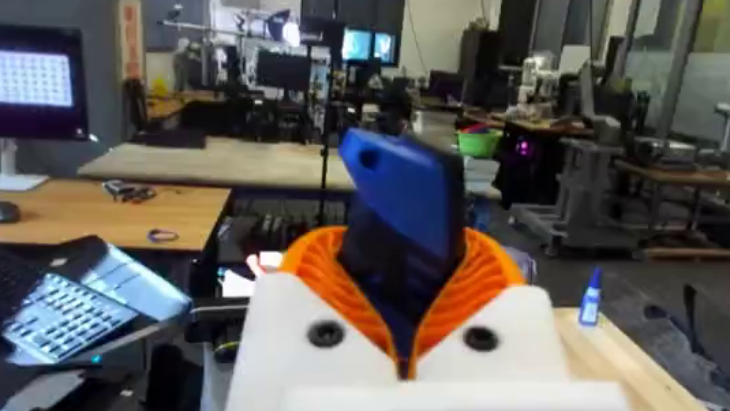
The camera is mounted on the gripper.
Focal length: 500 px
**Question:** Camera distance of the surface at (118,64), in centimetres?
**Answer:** 330.6 centimetres

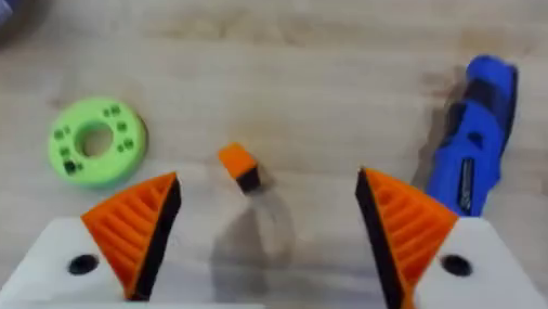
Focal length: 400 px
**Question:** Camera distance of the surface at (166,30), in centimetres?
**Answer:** 42.2 centimetres

